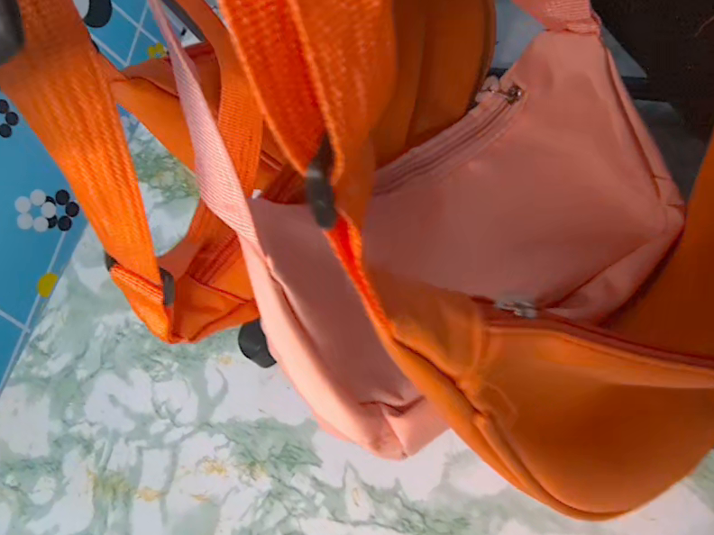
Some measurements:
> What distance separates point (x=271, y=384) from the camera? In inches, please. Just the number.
17.8
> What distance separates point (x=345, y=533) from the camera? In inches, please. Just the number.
14.9
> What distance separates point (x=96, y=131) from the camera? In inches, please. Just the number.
6.9
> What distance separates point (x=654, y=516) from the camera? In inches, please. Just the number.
12.2
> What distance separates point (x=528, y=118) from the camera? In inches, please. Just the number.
13.0
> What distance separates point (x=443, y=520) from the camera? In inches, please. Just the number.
14.0
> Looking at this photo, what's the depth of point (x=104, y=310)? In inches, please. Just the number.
22.5
